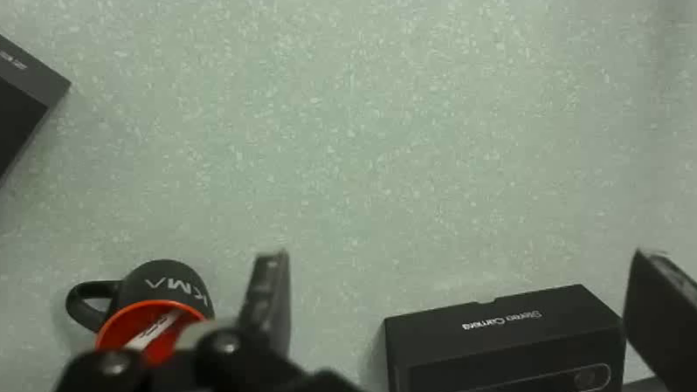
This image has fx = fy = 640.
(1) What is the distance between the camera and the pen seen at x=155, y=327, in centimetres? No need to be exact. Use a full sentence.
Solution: The distance from the camera to the pen seen at x=155, y=327 is 49 cm.
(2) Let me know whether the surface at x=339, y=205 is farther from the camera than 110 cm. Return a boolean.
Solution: false
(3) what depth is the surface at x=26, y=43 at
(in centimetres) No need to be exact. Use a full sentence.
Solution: From the lens, the surface at x=26, y=43 is about 46 cm away.
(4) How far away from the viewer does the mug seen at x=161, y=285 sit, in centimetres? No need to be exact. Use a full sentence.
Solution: From the lens, the mug seen at x=161, y=285 is about 48 cm away.
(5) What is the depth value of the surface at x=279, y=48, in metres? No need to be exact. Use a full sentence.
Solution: The surface at x=279, y=48 appears at a camera distance of 0.49 m.
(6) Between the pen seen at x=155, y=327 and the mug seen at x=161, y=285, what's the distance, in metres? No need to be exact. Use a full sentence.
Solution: The direct distance between the pen seen at x=155, y=327 and the mug seen at x=161, y=285 works out to 0.04 m.
